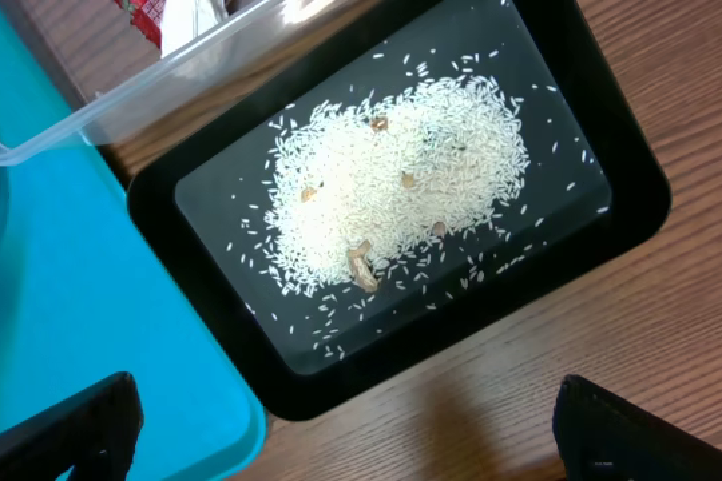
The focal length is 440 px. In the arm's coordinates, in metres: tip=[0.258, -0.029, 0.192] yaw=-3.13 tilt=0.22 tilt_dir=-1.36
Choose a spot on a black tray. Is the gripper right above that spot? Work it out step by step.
Black tray: at (193, 193)
Going straight down, the gripper lands at: (360, 229)
Gap right in the image ≈ -0.114 m
Gap up in the image ≈ 0.022 m
Image right, in the arm's axes = (cos(yaw), sin(yaw)) = (cos(-3.13), sin(-3.13)) = (-1.000, -0.012)
Image up, in the arm's axes = (-sin(yaw), cos(yaw)) = (0.012, -1.000)
Move = gap right × image right + gap up × image up = -0.114 × (-1.000, -0.012) + 0.022 × (0.012, -1.000) = (0.114, -0.021) m
Target = tip + move = (0.258, -0.029) + (0.114, -0.021) = (0.372, -0.050) m
Distance to move = √(0.114² + (-0.021)²) = 0.116 m
Lined up (within 0.02 m)? 0.116 ≥ 0.02, so no
